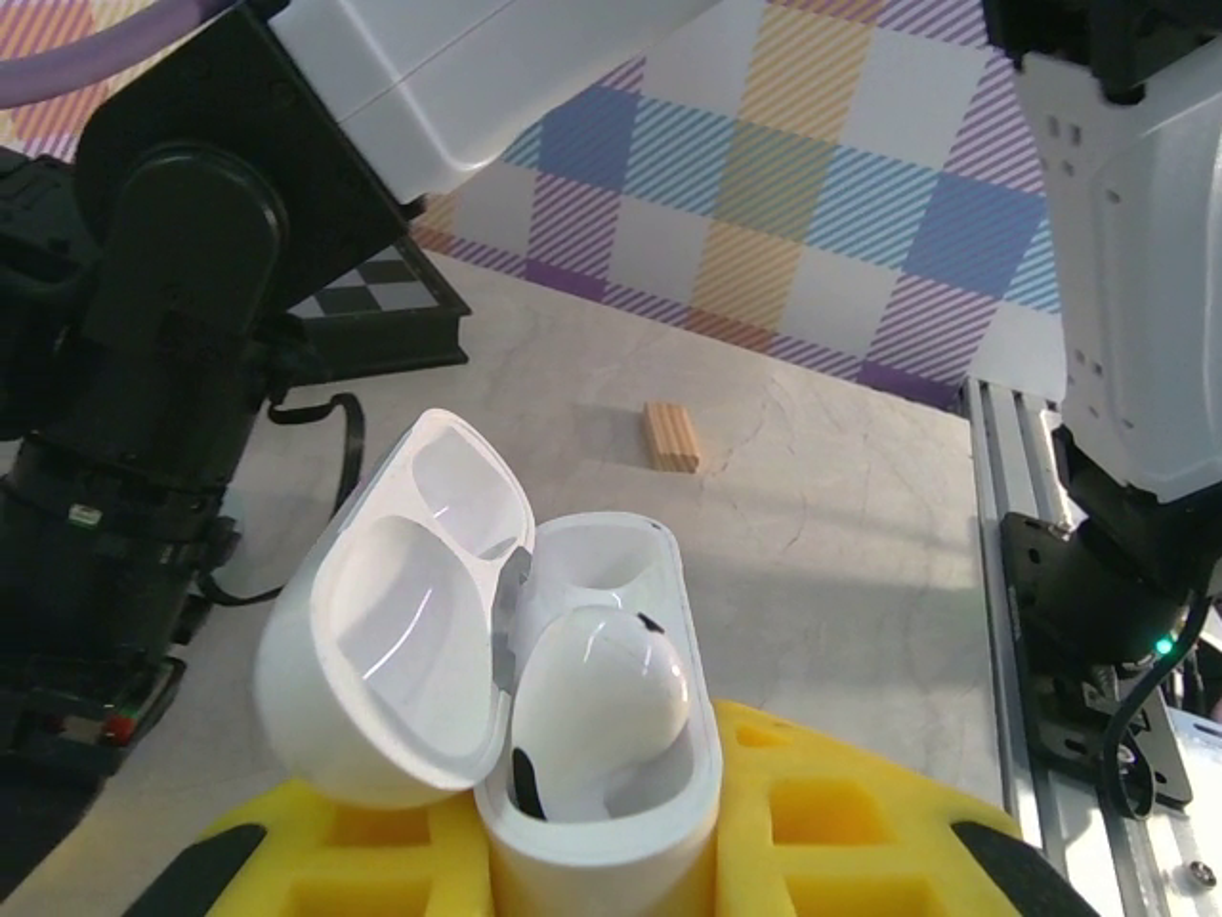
Based on the photo, is the small wooden block at 671,436 too wide to grip with fingers that open to 0.6 in?
Answer: yes
If someone slid the white pebble-shaped charging case at 611,803 over to the small wooden block at 671,436, would it travel up or down in the frame?
Answer: up
Measured from the camera, is the white pebble-shaped charging case at 611,803 farther or closer than the small wooden block at 671,436?
Answer: closer
